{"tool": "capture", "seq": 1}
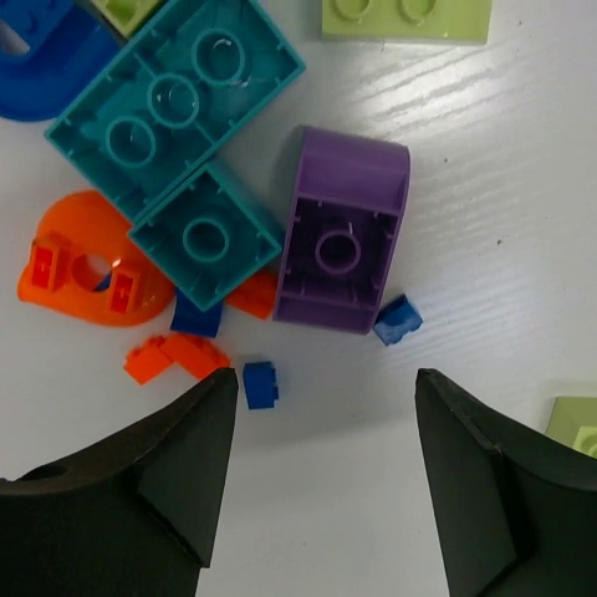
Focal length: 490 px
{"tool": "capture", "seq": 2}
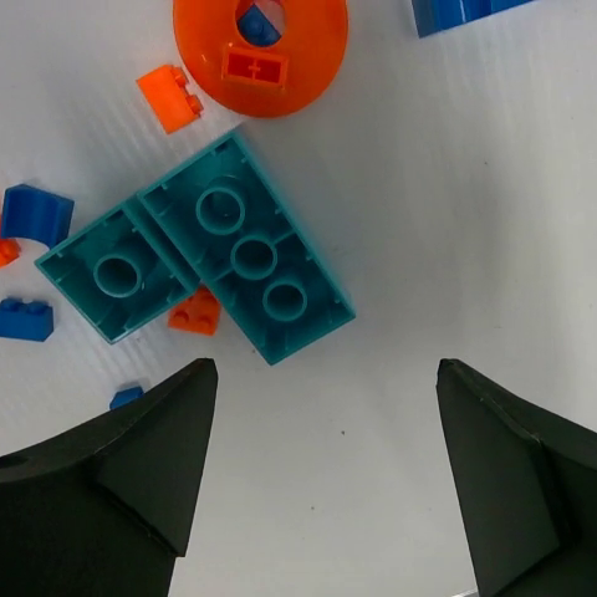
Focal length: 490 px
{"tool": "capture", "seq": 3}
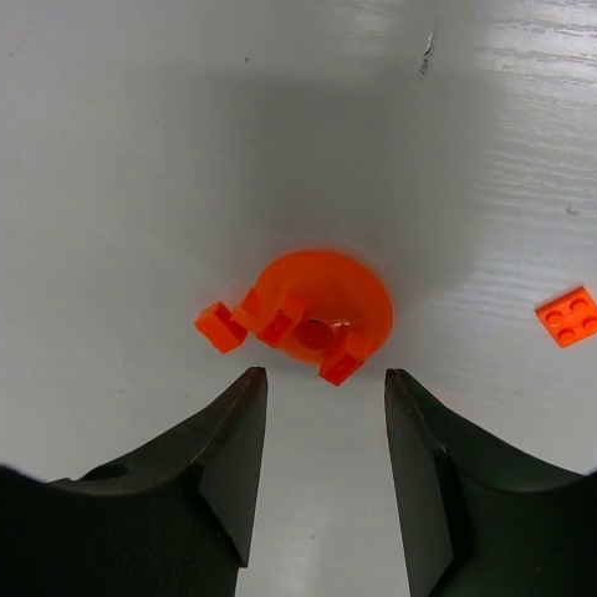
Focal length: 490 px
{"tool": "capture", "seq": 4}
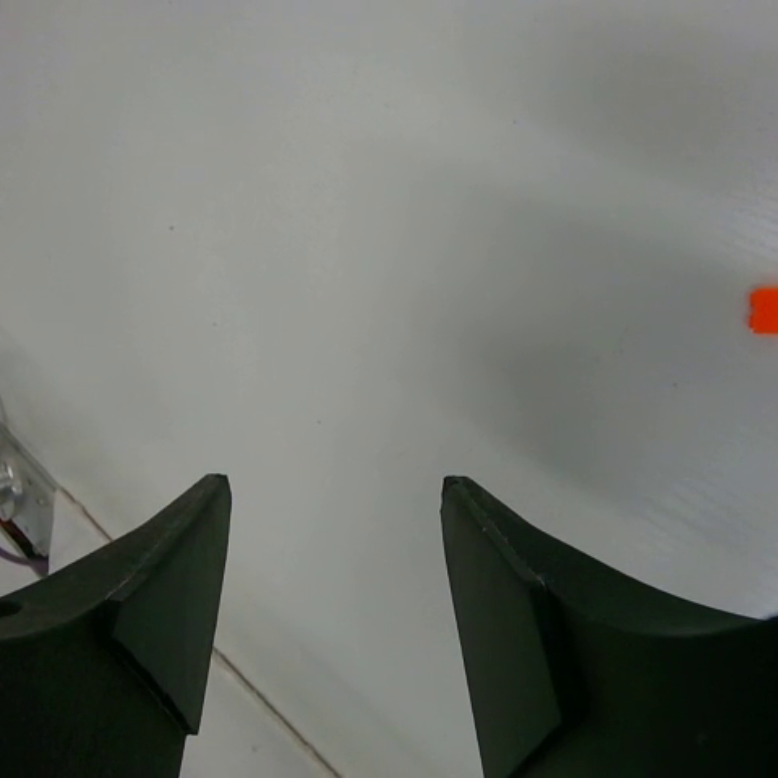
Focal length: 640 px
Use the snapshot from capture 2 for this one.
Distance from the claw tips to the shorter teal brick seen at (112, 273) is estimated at 69 millimeters.
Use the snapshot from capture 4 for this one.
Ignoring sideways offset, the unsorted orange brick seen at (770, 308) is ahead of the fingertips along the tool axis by 84 millimeters.
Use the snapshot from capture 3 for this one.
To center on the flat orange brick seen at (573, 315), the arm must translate right.
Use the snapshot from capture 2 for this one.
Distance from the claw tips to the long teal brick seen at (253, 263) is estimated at 40 millimeters.
